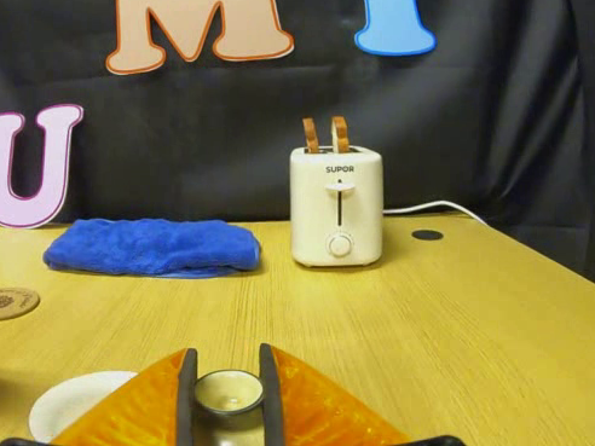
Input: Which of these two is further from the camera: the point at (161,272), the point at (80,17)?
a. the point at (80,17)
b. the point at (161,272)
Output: a
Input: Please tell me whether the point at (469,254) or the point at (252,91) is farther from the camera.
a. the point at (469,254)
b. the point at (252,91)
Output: b
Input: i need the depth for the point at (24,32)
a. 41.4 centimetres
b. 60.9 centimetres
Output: b
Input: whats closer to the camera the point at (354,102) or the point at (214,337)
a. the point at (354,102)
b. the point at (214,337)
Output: b
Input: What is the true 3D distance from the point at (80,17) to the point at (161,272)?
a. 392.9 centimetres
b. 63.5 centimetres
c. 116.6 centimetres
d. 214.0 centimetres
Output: b
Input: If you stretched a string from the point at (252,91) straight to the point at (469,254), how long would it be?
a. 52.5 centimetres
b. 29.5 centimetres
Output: a
